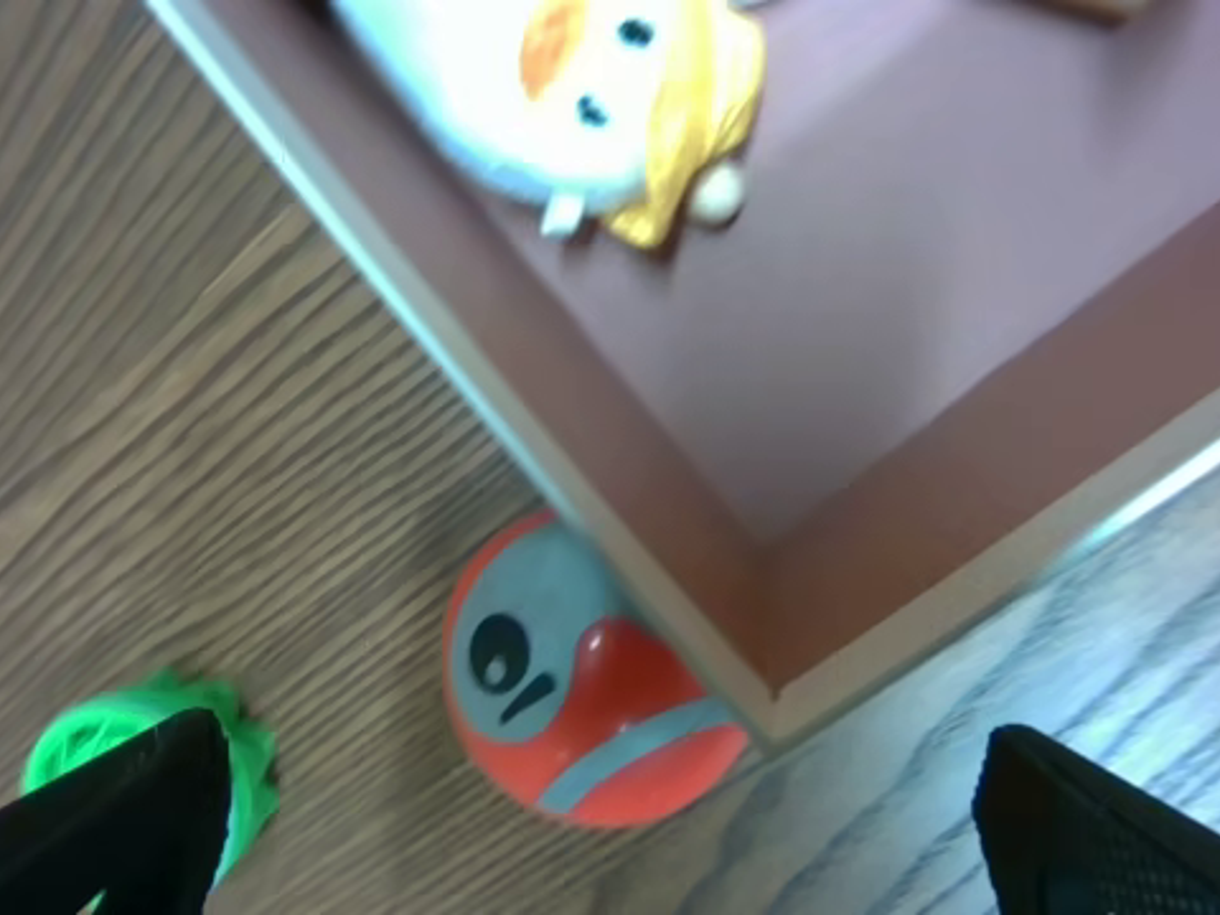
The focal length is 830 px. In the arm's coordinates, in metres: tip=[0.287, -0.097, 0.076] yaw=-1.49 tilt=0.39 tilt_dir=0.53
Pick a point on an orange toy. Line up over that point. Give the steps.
Orange toy: pixel (596, 733)
Spot straight below the gripper: (636, 665)
Gap right in the picture ≈ -0.006 m
Gap up in the picture ≈ -0.011 m
Picture right, in the arm's axes = (cos(yaw), sin(yaw)) = (cos(-1.49), sin(-1.49)) = (0.081, -0.997)
Picture up, in the arm's axes = (-sin(yaw), cos(yaw)) = (0.997, 0.081)
Move = gap right * picture right + gap up * picture up = -0.006 * (0.081, -0.997) + (-0.011) * (0.997, 0.081) = (-0.011, 0.005) m
Goal = tip + move = (0.287, -0.097) + (-0.011, 0.005) = (0.276, -0.092) m
Length of the move = sqrt((-0.011)^2 + 0.005^2) = 0.012 m
Lined up before moving (within 0.02 m)? 0.012 < 0.02, so yes
